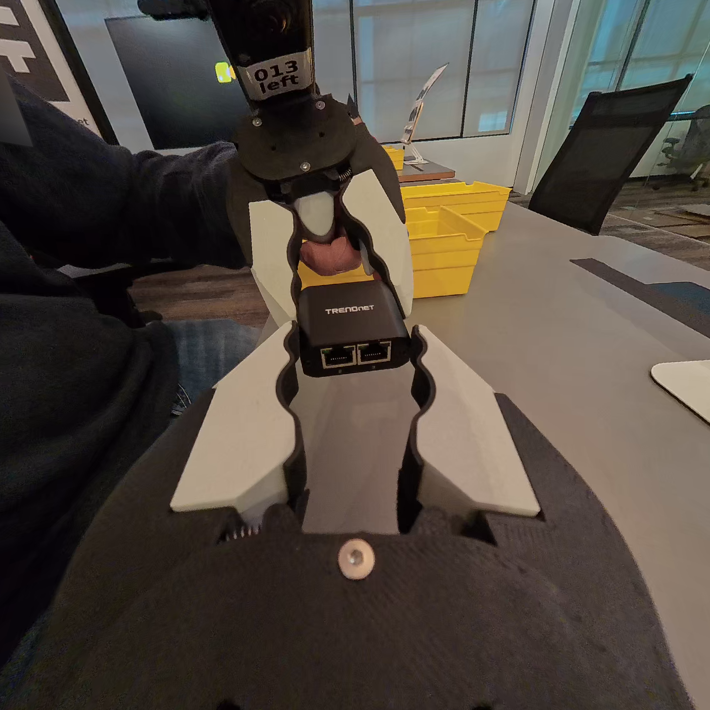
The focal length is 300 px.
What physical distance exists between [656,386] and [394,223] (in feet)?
1.103

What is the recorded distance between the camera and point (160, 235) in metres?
0.357

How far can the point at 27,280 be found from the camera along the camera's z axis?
249 mm

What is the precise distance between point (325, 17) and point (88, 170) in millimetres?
5146

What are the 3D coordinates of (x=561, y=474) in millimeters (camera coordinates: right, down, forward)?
(47, 27, 68)

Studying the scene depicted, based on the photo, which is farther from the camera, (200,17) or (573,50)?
(573,50)

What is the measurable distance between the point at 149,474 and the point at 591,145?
163.0 cm

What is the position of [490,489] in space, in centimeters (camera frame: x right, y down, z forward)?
(3.0, 2.9, 6.5)

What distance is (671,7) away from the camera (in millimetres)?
3574

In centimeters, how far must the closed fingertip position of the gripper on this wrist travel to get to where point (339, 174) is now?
10.8

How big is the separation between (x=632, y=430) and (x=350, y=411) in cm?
25.7

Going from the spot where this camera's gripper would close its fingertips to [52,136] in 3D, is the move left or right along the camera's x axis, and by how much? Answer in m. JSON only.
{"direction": "left", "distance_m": 0.290}

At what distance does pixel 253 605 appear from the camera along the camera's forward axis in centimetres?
4.4

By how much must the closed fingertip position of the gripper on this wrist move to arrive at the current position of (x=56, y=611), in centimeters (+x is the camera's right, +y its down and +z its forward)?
(-4.7, 5.5, -10.6)

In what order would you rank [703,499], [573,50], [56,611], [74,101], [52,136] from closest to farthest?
[56,611] < [703,499] < [52,136] < [74,101] < [573,50]

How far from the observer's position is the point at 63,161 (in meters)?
0.294

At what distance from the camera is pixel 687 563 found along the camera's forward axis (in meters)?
0.186

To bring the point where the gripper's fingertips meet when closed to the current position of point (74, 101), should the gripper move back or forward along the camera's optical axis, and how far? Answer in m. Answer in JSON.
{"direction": "forward", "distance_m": 0.404}

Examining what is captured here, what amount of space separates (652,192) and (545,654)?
5952 mm

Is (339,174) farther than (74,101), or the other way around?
(74,101)

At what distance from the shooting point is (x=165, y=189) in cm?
32.0

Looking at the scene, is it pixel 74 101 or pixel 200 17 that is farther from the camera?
pixel 200 17

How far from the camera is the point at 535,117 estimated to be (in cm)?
411.3

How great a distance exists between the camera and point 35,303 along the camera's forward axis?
23.8 cm

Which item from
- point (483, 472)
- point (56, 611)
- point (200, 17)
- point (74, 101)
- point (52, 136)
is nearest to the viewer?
point (56, 611)

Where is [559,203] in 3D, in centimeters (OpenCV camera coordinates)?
(82.7, -61.1, 120.6)

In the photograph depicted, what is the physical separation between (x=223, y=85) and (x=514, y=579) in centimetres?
416.1
